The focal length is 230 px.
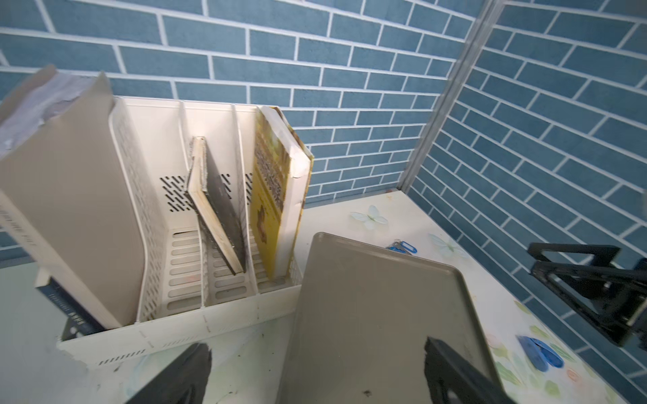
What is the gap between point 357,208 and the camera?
0.705 meters

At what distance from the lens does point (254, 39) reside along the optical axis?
0.379m

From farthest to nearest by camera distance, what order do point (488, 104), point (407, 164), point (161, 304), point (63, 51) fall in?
point (407, 164) > point (488, 104) > point (161, 304) > point (63, 51)

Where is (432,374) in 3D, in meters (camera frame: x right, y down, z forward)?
(0.045, 0.057, 0.087)

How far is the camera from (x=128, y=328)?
29.9 centimetres

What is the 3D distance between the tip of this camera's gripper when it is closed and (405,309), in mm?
191

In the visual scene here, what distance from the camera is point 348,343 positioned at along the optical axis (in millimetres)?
215

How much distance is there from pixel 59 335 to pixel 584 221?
39.47 inches

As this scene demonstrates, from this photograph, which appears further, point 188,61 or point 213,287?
point 213,287

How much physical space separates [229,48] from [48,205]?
0.315 m

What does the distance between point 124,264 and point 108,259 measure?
0.119 feet

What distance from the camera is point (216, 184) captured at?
1.279ft

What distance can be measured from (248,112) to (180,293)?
33.5 centimetres

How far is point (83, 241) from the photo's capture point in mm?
238

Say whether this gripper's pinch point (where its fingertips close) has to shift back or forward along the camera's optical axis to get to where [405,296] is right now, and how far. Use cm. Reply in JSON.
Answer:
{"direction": "forward", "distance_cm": 16.8}

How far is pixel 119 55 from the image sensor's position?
0.322 m

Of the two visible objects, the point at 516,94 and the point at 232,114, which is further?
the point at 516,94

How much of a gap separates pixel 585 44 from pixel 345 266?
647 mm

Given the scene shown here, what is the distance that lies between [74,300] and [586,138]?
889 mm

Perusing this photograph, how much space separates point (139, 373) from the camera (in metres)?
0.337

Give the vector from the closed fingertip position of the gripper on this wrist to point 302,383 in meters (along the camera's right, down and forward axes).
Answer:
(-0.011, 0.077, 0.089)

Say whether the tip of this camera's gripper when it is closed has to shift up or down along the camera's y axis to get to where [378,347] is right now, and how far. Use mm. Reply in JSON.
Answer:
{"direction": "down", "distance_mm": 67}

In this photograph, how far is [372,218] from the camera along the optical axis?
684mm

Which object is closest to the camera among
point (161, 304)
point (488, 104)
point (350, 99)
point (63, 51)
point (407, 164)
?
point (63, 51)

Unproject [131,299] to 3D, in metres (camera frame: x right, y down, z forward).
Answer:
(-0.262, 0.110, 0.320)

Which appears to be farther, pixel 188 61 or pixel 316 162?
pixel 316 162

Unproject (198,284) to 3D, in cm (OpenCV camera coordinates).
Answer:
(-23.0, 12.4, 44.1)
